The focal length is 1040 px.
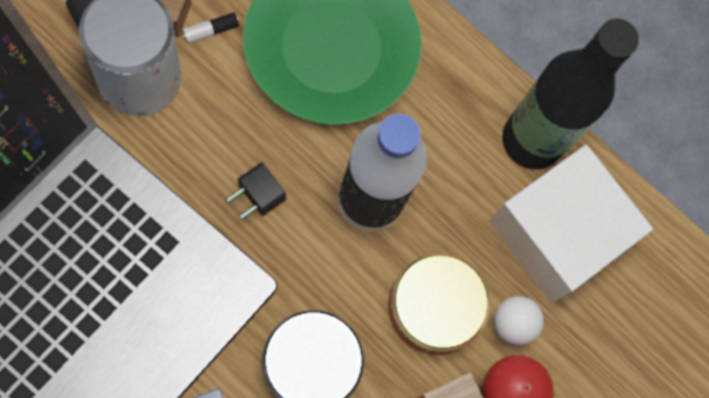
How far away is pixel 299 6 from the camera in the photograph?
0.969m

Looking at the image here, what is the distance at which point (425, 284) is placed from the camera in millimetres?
882

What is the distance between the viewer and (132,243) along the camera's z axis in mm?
889

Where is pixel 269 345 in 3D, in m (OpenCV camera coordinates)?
(-0.070, 0.121, 0.856)

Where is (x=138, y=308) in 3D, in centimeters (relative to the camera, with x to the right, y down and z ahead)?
(-18.2, 9.2, 87.6)

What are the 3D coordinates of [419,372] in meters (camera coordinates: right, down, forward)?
(0.057, 0.151, 0.897)

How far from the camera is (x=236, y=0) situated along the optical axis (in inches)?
38.21

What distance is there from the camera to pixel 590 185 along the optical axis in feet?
2.918

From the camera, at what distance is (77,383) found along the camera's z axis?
0.855m

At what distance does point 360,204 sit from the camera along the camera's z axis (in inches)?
33.68

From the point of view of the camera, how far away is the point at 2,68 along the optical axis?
78.6 centimetres

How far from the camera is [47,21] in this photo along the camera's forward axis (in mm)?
947
